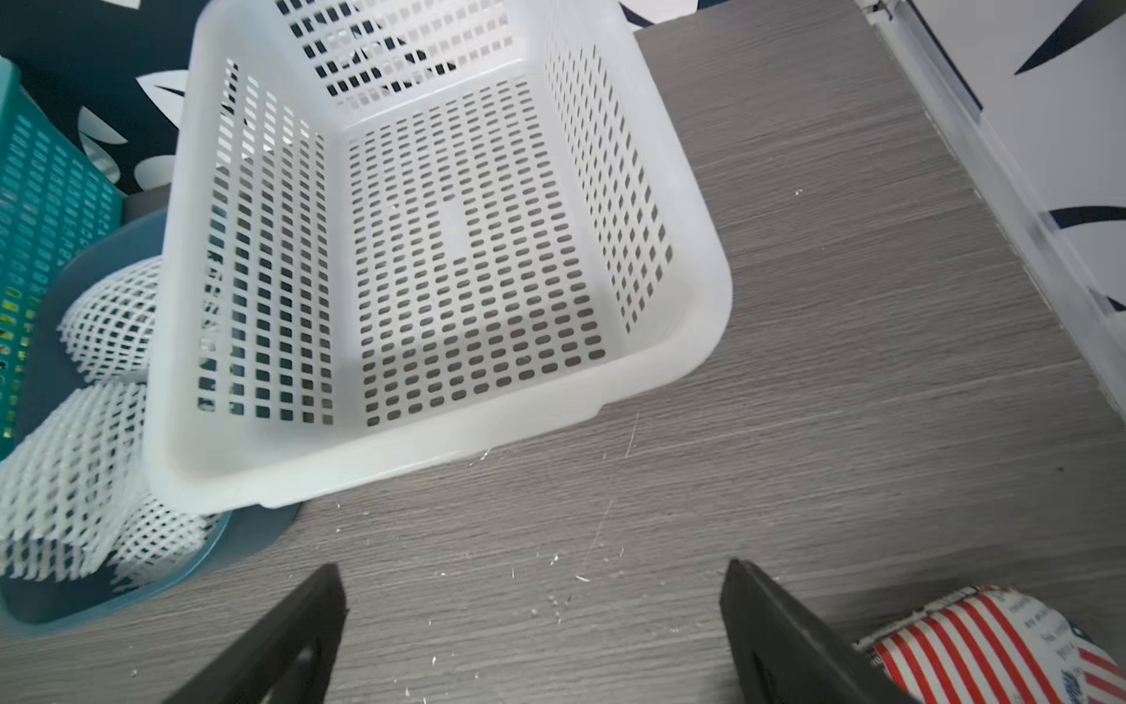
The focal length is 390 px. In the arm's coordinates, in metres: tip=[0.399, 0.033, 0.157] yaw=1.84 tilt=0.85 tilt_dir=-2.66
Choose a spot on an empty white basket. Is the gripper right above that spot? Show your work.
Empty white basket: at (427, 450)
Spot straight below the gripper: (602, 544)
Gap right in the image ≈ -0.054 m
Gap up in the image ≈ 0.036 m
Image right, in the arm's axes = (cos(yaw), sin(yaw)) = (cos(1.84), sin(1.84)) = (-0.266, 0.964)
Image up, in the arm's axes = (-sin(yaw), cos(yaw)) = (-0.964, -0.266)
Move = gap right · image right + gap up · image up = -0.054 · (-0.266, 0.964) + 0.036 · (-0.964, -0.266) = (-0.020, -0.062) m
Target = tip + move = (0.399, 0.033) + (-0.020, -0.062) = (0.379, -0.029) m
Distance to move = √((-0.020)² + (-0.062)²) = 0.065 m
Lined up (within 0.02 m)? 0.065 ≥ 0.02, so no
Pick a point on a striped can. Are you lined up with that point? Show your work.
Striped can: at (999, 646)
Spot straight below the gripper: (602, 544)
Gap right in the image ≈ 0.163 m
Gap up in the image ≈ -0.030 m
Image right, in the arm's axes = (cos(yaw), sin(yaw)) = (cos(1.84), sin(1.84)) = (-0.266, 0.964)
Image up, in the arm's axes = (-sin(yaw), cos(yaw)) = (-0.964, -0.266)
Move = gap right · image right + gap up · image up = 0.163 · (-0.266, 0.964) + (-0.030) · (-0.964, -0.266) = (-0.014, 0.165) m
Target = tip + move = (0.399, 0.033) + (-0.014, 0.165) = (0.385, 0.198) m
Distance to move = √((-0.014)² + 0.165²) = 0.166 m
Lined up (within 0.02 m)? 0.166 ≥ 0.02, so no
